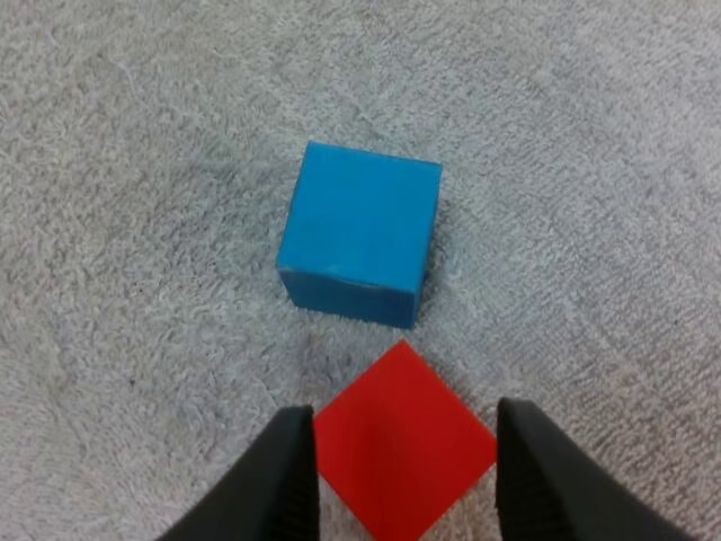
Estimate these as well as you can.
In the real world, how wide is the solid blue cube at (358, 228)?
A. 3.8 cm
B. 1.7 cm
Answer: A
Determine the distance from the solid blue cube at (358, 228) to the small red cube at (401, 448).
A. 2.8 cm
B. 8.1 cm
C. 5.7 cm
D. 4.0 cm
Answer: C
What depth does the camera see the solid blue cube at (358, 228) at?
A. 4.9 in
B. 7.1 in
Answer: B
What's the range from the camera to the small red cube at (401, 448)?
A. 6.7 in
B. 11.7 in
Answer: A
